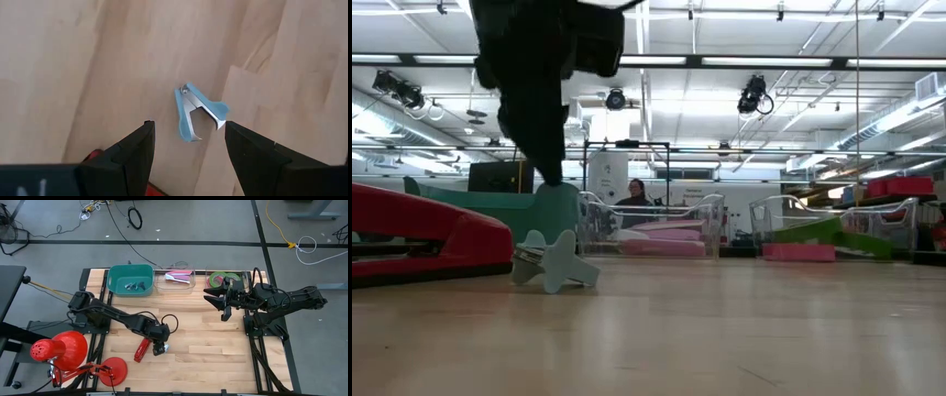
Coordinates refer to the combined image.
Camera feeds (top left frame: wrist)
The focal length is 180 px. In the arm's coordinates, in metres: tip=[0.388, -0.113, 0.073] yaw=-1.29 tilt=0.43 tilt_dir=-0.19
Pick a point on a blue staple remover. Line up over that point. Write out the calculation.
Blue staple remover: at (191, 99)
Going straight down, the gripper lands at: (170, 120)
Error right in the picture: about 0.019 m
Error up in the picture: about 0.022 m
Picture right, in the arm's axes = (cos(yaw), sin(yaw)) = (cos(-1.29), sin(-1.29)) = (0.277, -0.961)
Picture up, in the arm's axes = (-sin(yaw), cos(yaw)) = (0.961, 0.277)
Move = error right * picture right + error up * picture up = 0.019 * (0.277, -0.961) + 0.022 * (0.961, 0.277) = (0.026, -0.012) m
New position = tip + move = (0.388, -0.113) + (0.026, -0.012) = (0.414, -0.125) m
Length of the move = sqrt(0.026^2 + (-0.012)^2) = 0.029 m
Lined up before the move (within 0.02 m)? 0.029 >= 0.02, so no
